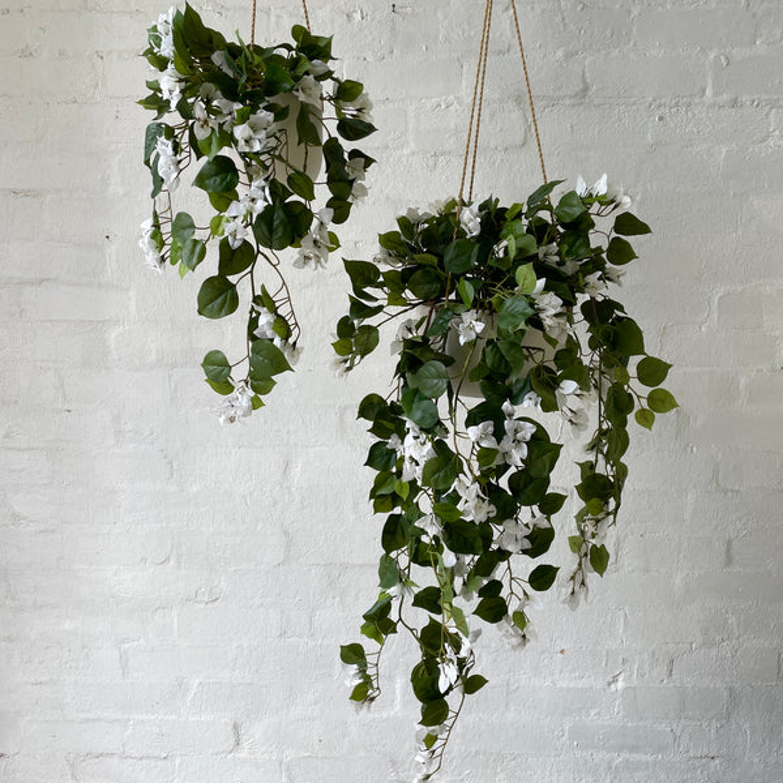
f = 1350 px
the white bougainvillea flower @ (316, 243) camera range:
5.8 ft.
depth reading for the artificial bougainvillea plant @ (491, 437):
5.6 ft.
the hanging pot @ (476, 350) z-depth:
5.9 ft.
